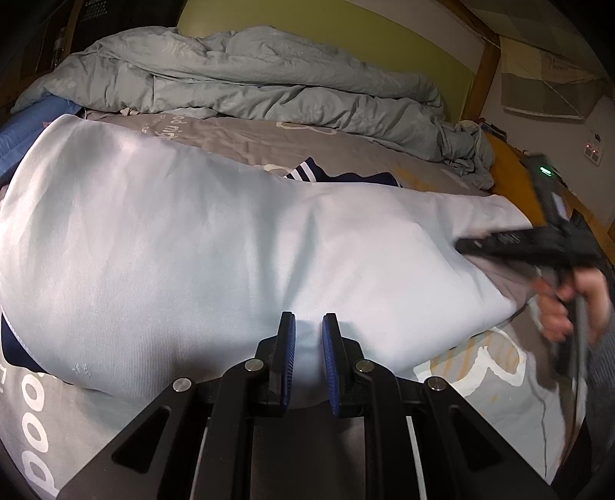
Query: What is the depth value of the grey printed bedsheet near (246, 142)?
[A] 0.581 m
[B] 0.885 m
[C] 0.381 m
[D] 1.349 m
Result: C
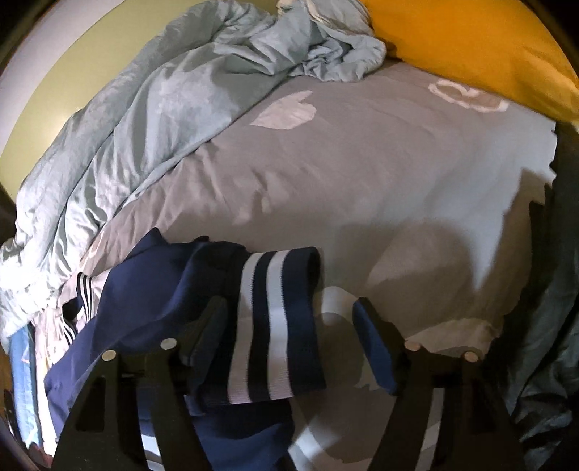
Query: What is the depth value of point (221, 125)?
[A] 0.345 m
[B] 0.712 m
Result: A
